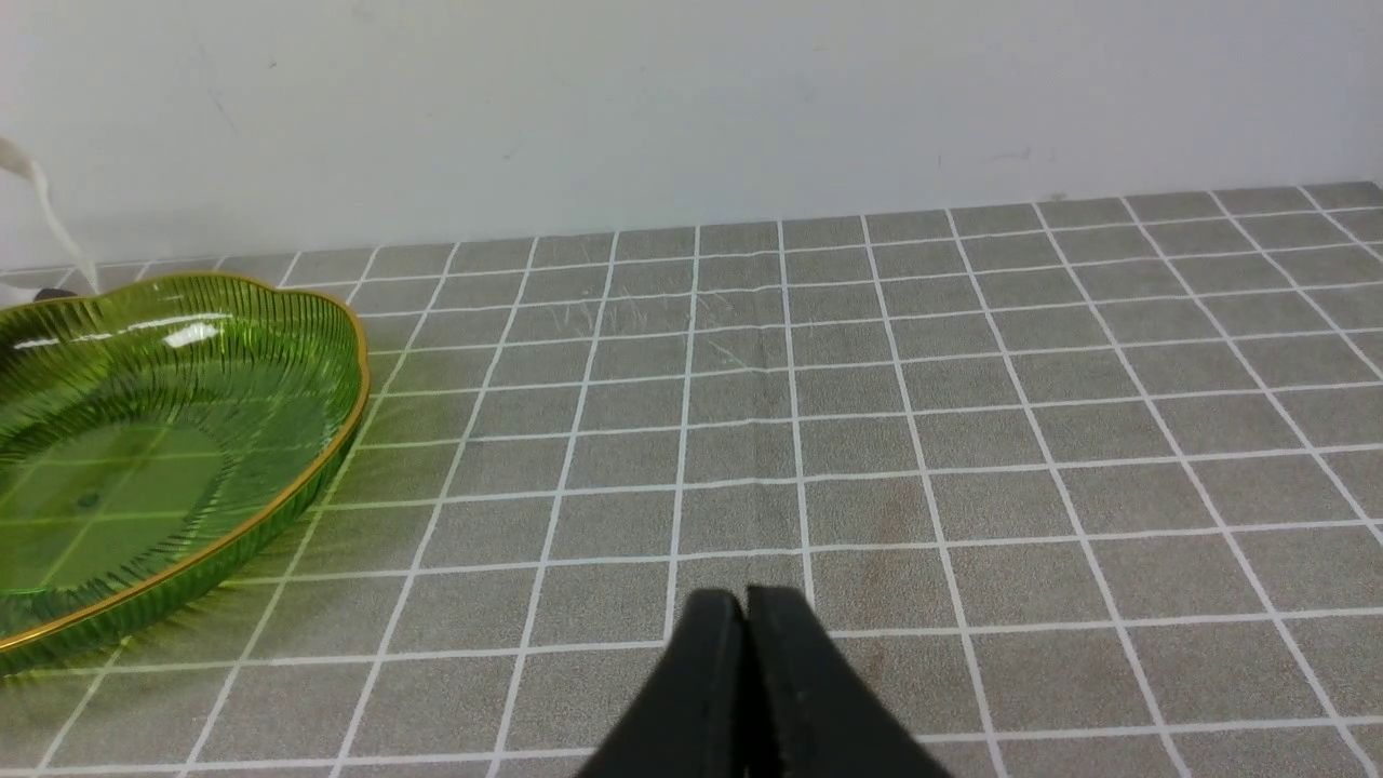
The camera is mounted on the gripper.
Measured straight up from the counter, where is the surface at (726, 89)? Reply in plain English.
The surface at (726, 89) is 8.2 cm above the counter.
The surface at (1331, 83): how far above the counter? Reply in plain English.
The surface at (1331, 83) is 6.3 cm above the counter.
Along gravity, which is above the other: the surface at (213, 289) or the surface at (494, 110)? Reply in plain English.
The one that's higher is the surface at (494, 110).
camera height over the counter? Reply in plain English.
The lens's height over the counter is 24.1 cm.
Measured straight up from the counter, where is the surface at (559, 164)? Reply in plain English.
Relative to the counter, the height of the surface at (559, 164) is 4.5 cm.
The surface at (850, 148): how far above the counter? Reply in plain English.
The surface at (850, 148) is 4.3 cm above the counter.
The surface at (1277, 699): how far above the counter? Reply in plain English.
Measured up from the counter, the surface at (1277, 699) is at 0.0 cm.
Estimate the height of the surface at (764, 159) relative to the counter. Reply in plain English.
Relative to the counter, the height of the surface at (764, 159) is 4.0 cm.
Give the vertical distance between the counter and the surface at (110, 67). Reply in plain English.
Relative to the counter, the height of the surface at (110, 67) is 11.5 cm.
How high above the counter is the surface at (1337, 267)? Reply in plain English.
The surface at (1337, 267) is 0.0 cm above the counter.
